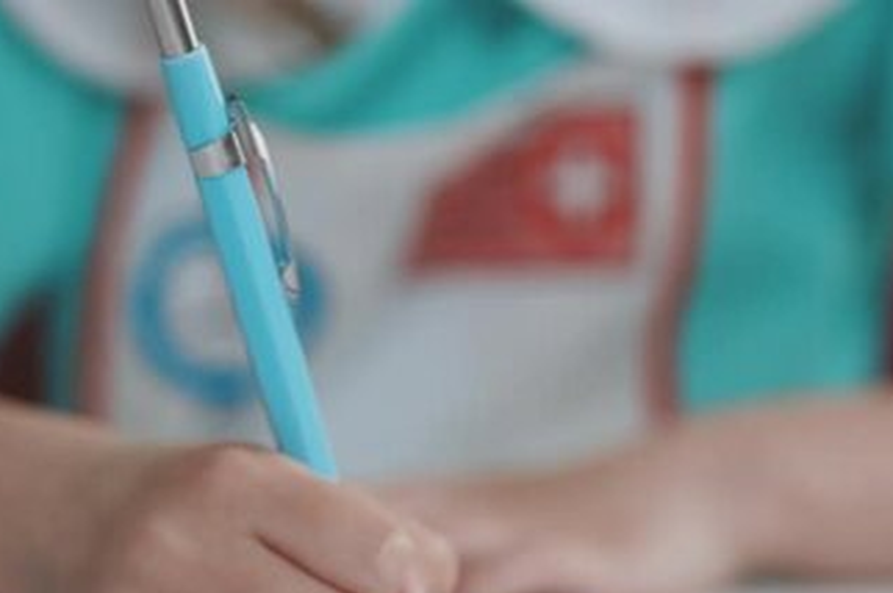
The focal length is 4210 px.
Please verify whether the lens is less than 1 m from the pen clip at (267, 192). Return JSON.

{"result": true}

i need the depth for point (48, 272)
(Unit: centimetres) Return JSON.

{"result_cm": 109}

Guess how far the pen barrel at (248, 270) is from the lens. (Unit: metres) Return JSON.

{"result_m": 0.76}

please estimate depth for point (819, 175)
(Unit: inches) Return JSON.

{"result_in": 42}

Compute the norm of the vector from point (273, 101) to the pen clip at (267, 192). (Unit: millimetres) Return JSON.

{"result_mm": 270}

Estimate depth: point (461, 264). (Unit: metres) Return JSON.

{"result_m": 1.05}

